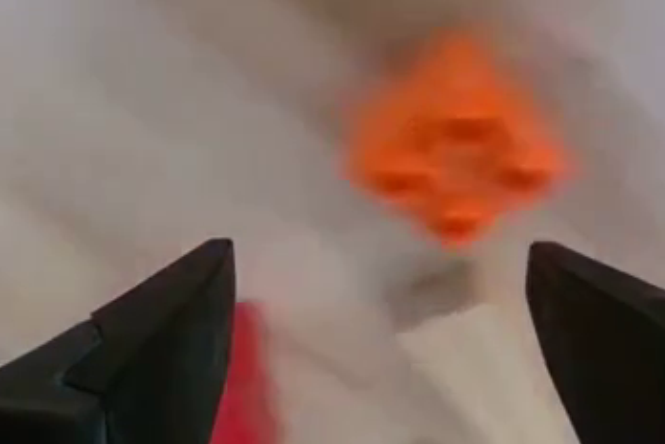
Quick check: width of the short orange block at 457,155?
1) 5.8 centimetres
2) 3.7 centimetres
2

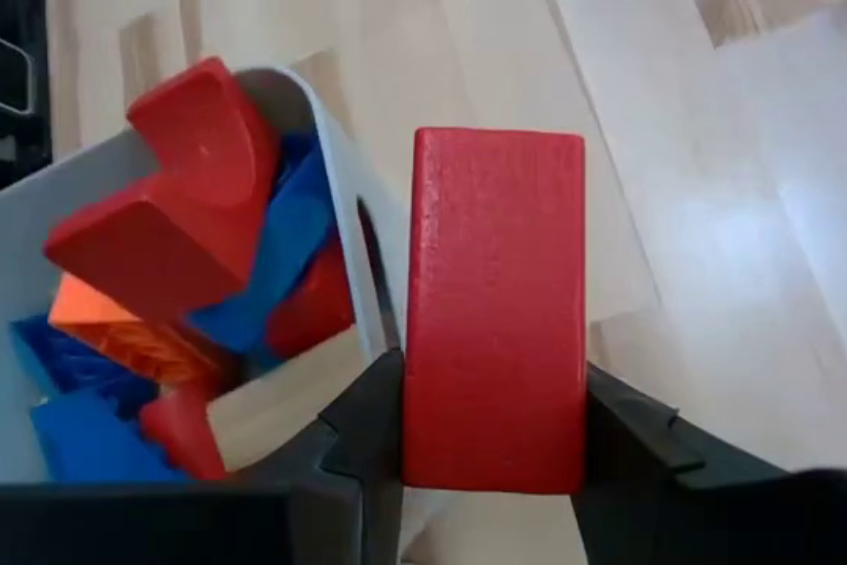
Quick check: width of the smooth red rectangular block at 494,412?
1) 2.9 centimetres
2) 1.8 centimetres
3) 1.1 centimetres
1

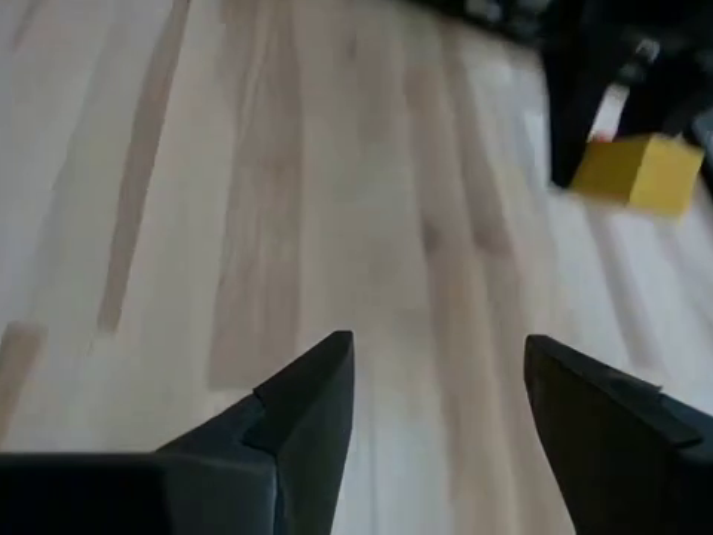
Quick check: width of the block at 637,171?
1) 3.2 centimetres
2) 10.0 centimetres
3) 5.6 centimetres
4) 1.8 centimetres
1

